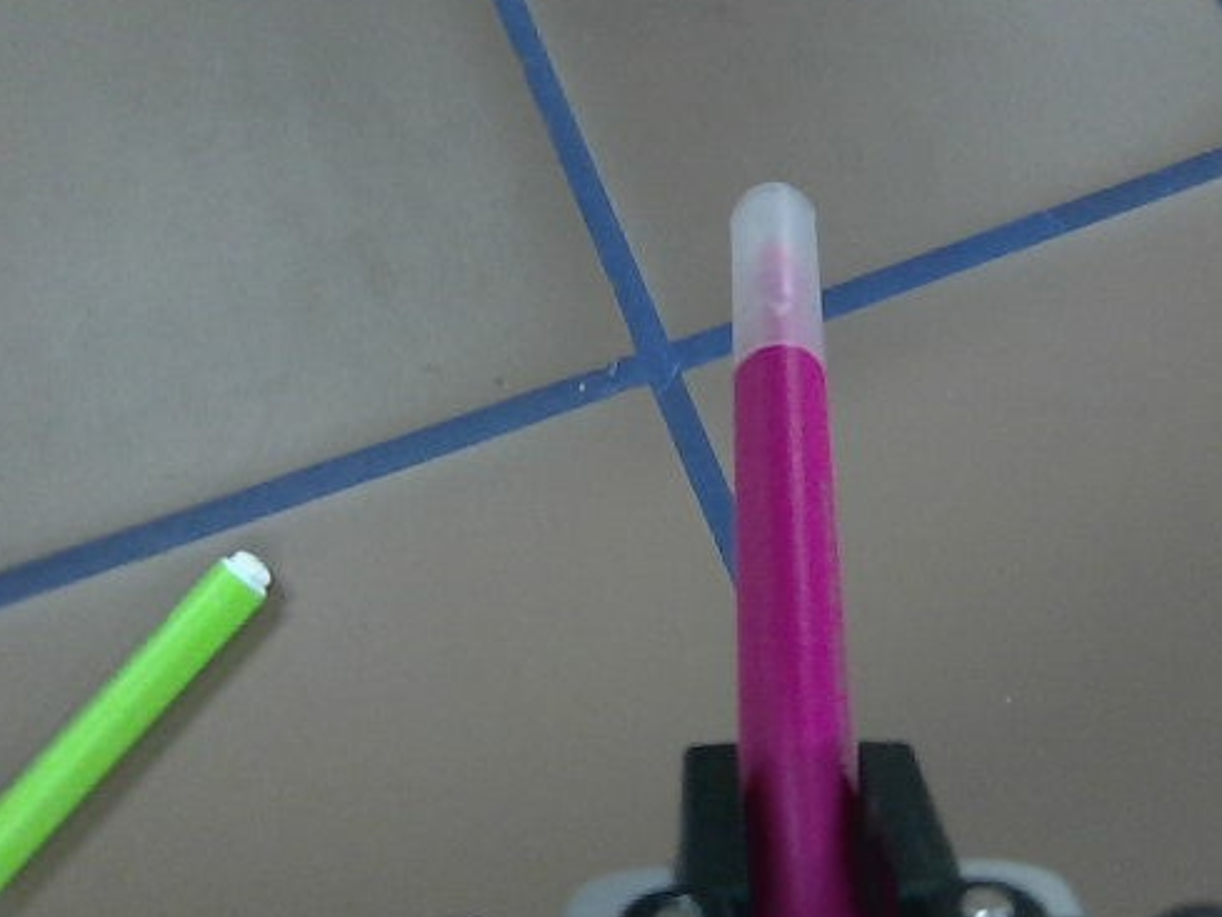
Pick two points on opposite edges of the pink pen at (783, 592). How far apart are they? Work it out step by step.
Real size ≈ 1.4 cm
Endpoints: (738, 595), (838, 589)
Size in pixels = sqrt((838 - 738)^2 + (595 - 589)^2) = 100 px
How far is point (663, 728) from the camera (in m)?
0.307
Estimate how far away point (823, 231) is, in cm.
36.5
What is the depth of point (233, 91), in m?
0.371
